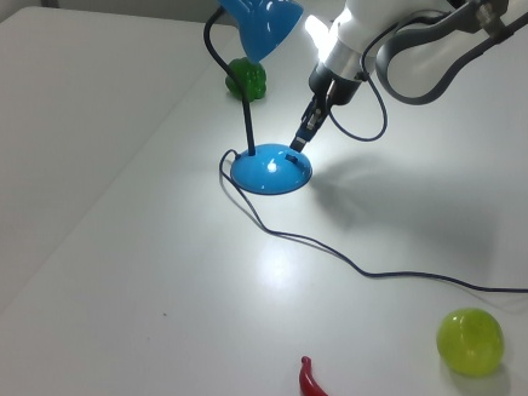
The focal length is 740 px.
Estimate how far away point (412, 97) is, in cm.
96.1
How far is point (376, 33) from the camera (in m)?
1.024
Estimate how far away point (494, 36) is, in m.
0.899
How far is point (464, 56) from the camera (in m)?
0.919
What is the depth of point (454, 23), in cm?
90.5
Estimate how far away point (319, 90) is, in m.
1.110
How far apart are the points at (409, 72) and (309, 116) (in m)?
0.241
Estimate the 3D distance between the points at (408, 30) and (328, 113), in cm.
22.8
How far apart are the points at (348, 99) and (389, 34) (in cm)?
12.9
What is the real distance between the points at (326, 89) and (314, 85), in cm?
2.2
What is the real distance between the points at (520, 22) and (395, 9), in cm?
17.7
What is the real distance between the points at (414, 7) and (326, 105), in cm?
19.9
